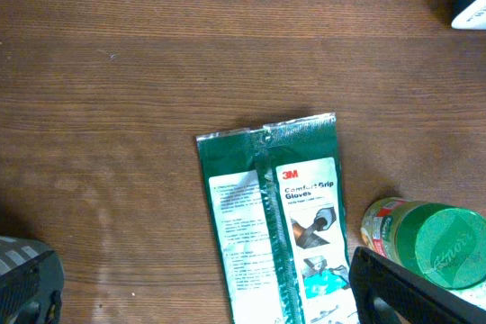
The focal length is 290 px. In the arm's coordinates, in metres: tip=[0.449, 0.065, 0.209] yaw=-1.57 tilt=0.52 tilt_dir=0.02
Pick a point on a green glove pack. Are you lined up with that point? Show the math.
Green glove pack: pixel (270, 165)
Going straight down, the gripper lands at: (208, 207)
Error right in the image ≈ 0.062 m
Error up in the image ≈ 0.044 m
Image right, in the arm's axes = (cos(yaw), sin(yaw)) = (cos(-1.57), sin(-1.57)) = (0.001, -1.000)
Image up, in the arm's axes = (-sin(yaw), cos(yaw)) = (1.000, 0.001)
Move = error right × image right + error up × image up = 0.062 × (0.001, -1.000) + 0.044 × (1.000, 0.001) = (0.044, -0.062) m
Goal = tip + move = (0.449, 0.065) + (0.044, -0.062) = (0.493, 0.003) m
Length of the move = √(0.044² + (-0.062)²) = 0.076 m
Lined up (within 0.02 m)? 0.076 ≥ 0.02, so no
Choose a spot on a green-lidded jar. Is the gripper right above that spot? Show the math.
Green-lidded jar: pixel (434, 237)
Going straight down, the gripper lands at: (208, 207)
Error right in the image ≈ 0.177 m
Error up in the image ≈ -0.016 m
Image right, in the arm's axes = (cos(yaw), sin(yaw)) = (cos(-1.57), sin(-1.57)) = (0.001, -1.000)
Image up, in the arm's axes = (-sin(yaw), cos(yaw)) = (1.000, 0.001)
Move = error right × image right + error up × image up = 0.177 × (0.001, -1.000) + (-0.016) × (1.000, 0.001) = (-0.016, -0.177) m
Goal = tip + move = (0.449, 0.065) + (-0.016, -0.177) = (0.433, -0.112) m
Length of the move = √((-0.016)² + (-0.177)²) = 0.178 m
Lined up (within 0.02 m)? 0.178 ≥ 0.02, so no
